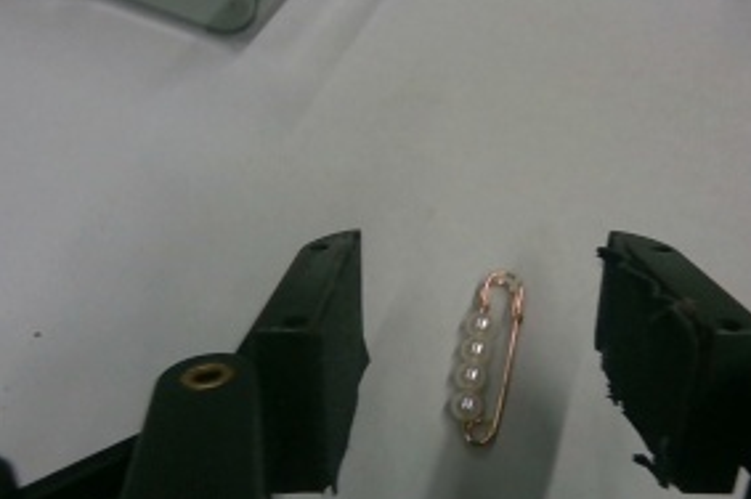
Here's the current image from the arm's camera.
> Across, is the pearl clip at [478, 327] bigger than 3 centimetres?
no
